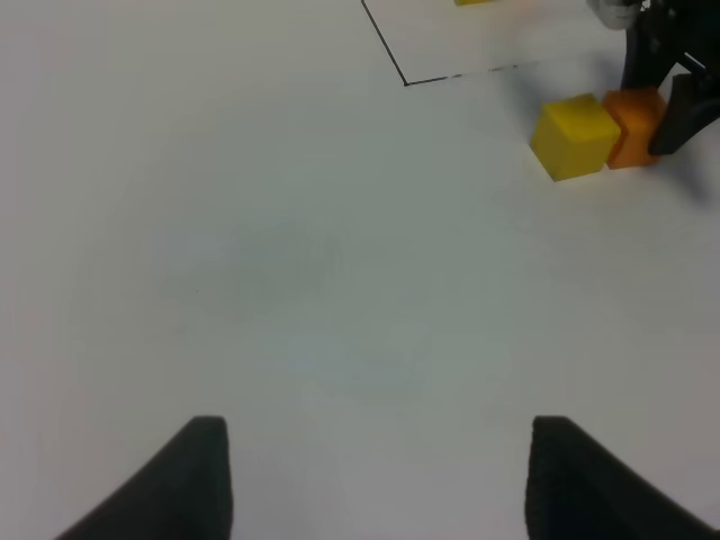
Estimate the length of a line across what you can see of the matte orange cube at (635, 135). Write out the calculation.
True size ~ 5.1 cm
Edges: (632, 90), (638, 165)
Size in the image = sqrt((638 - 632)**2 + (165 - 90)**2) = 75 px
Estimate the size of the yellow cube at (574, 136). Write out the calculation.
True size ~ 5.9 cm
Edges: (531, 147), (618, 126)
Size in the image = sqrt((618 - 531)**2 + (147 - 126)**2) = 89 px
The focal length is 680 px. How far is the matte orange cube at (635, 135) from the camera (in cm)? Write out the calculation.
Depth = focal length * true size / size in the image = 680 * 5.1 / 75 = 46.2 cm
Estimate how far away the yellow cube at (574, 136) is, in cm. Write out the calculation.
Depth = focal length * true size / size in the image = 680 * 5.9 / 89 = 45.1 cm
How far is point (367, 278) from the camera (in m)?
0.41
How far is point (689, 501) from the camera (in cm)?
33.6
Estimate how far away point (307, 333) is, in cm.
38.9
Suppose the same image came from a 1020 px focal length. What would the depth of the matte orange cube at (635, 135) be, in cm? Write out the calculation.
Depth = focal length * true size / size in the image = 1020 * 5.1 / 75 = 69.4 cm
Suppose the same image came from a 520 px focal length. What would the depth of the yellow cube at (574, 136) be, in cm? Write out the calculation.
Depth = focal length * true size / size in the image = 520 * 5.9 / 89 = 34.5 cm
